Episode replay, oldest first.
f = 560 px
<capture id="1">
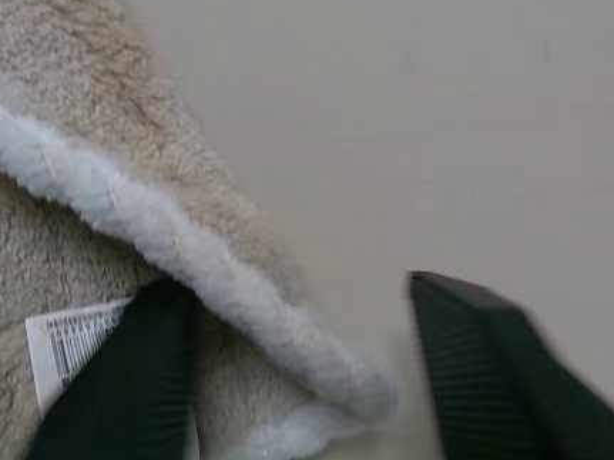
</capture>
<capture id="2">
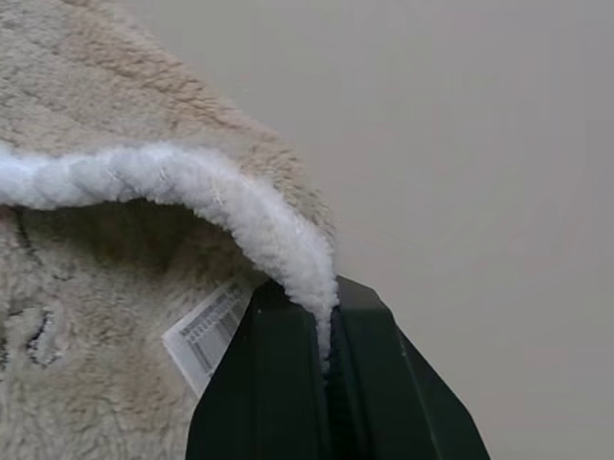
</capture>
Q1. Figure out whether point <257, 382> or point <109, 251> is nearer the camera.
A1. point <257, 382>

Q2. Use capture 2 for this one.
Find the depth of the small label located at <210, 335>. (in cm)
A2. 9.5 centimetres

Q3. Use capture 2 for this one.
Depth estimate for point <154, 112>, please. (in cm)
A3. 10.5 centimetres

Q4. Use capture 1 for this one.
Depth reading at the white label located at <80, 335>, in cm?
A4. 9.3 centimetres

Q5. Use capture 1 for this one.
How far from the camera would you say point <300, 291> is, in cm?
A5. 11.0 centimetres

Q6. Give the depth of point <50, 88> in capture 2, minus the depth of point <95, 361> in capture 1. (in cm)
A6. 2.8 centimetres

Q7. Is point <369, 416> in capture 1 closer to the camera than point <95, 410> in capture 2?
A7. nope

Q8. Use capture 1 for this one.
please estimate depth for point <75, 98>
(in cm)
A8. 9.3 centimetres

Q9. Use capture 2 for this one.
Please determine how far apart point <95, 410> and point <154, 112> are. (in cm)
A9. 5.5 centimetres

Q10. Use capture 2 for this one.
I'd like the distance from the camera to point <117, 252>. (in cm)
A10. 9.4 centimetres

